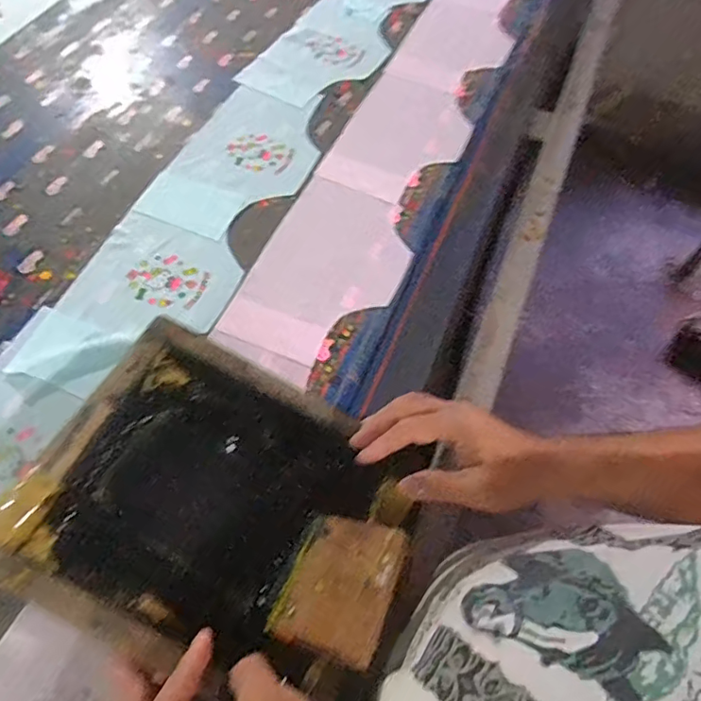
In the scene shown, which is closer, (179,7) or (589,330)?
(179,7)

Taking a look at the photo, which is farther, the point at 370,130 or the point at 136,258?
the point at 370,130

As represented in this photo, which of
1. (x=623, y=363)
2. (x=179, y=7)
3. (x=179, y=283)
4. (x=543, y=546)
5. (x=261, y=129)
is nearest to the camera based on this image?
(x=543, y=546)

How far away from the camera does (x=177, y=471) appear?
1.618 ft

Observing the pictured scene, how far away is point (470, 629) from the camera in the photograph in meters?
0.351

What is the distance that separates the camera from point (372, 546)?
1.408 feet

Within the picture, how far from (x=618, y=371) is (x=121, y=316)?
1709mm

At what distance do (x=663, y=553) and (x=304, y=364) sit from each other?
37.6 cm

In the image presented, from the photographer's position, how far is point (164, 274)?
63.8 cm

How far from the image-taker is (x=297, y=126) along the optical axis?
0.789 meters

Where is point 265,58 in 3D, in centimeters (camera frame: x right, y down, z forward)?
(-13.4, -46.3, 86.7)

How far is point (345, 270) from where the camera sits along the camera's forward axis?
2.158 ft

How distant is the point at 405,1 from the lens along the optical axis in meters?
1.010

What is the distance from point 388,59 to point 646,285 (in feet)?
5.186

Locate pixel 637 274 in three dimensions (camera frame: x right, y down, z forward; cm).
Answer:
(109.3, -28.9, 205.6)

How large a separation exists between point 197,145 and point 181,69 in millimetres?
184

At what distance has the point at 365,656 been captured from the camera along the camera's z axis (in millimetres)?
379

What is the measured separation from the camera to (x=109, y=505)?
1.498 feet

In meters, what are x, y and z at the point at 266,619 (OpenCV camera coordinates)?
(-0.070, 0.224, 0.443)

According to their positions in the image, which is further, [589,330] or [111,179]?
[589,330]

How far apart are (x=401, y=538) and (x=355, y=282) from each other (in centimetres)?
32.3

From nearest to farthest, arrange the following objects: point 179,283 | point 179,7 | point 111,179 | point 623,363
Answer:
point 179,283, point 111,179, point 179,7, point 623,363

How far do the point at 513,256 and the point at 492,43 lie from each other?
1.710 feet
